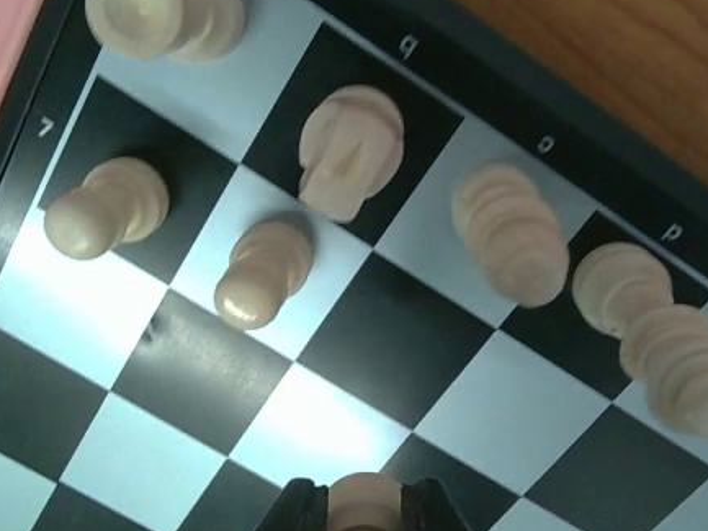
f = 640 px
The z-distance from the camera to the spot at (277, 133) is 12.5 cm.
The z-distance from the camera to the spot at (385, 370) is 14.1 cm.
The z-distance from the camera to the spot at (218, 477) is 15.4 cm.
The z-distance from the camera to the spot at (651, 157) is 12.2 cm.
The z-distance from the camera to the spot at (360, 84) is 12.1 cm.
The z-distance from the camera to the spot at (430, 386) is 14.1 cm.
